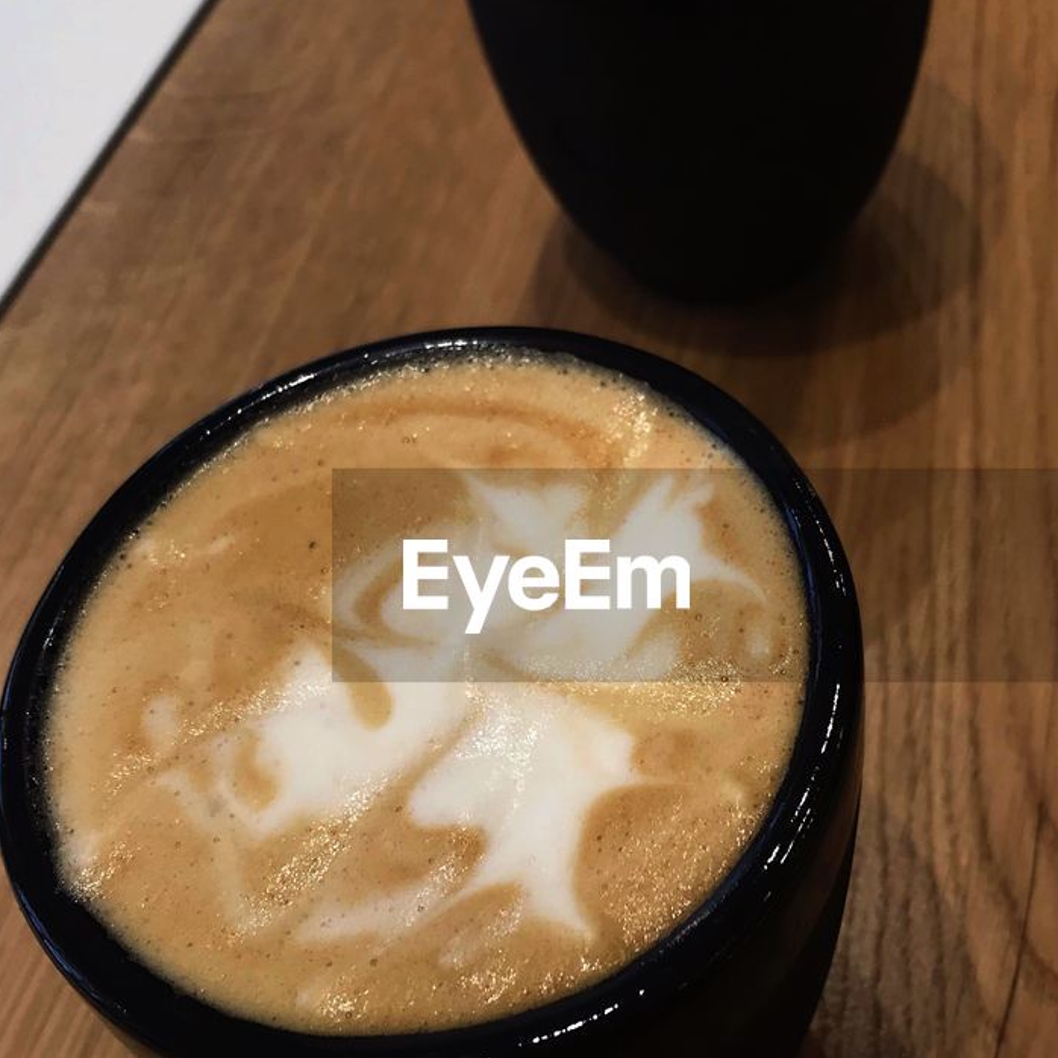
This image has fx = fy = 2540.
Q1. how wide is the coffee crema, more than 63 mm? (yes/no)
A1. Yes.

Q2. Depth of the cup rim at pixel (488, 1037) from the viewer? Use a full sentence.
A2. The distance from the camera to the cup rim at pixel (488, 1037) is 234 mm.

Q3. What's the spatial distance between the cup rim at pixel (488, 1037) and the coffee crema at pixel (396, 746)? Use a full sentence.
A3. In the real scene, the cup rim at pixel (488, 1037) and the coffee crema at pixel (396, 746) are separated by 41 mm, point to point.

